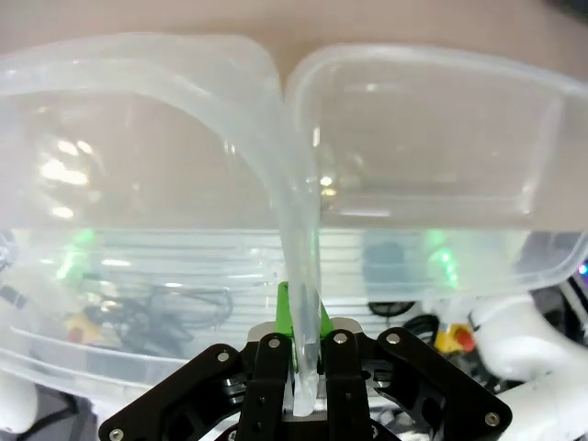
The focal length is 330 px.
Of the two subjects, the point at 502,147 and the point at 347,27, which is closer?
the point at 347,27

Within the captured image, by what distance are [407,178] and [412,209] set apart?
0.127 feet

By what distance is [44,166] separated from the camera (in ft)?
1.01

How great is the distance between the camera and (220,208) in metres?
0.34

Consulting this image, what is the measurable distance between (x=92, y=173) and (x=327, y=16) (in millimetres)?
285

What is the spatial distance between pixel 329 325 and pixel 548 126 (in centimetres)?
34.2

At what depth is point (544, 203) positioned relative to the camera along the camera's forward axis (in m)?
0.34

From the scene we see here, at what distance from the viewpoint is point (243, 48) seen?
9.74 inches

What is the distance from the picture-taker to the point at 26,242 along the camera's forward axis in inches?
14.27

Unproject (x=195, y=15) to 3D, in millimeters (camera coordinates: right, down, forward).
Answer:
(-83, -177, 230)

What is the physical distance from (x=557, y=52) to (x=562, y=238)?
0.871 ft

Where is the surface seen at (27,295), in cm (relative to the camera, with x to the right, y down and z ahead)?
(-42.9, 10.9, 40.4)

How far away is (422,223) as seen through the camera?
1.162ft

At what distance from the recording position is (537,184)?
320 mm

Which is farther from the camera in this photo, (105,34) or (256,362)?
(105,34)

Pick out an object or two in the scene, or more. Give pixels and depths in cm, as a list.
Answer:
- held tub (138, 138): 29.6 cm

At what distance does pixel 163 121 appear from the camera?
11.33 inches

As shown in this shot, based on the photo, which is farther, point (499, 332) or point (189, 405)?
point (499, 332)
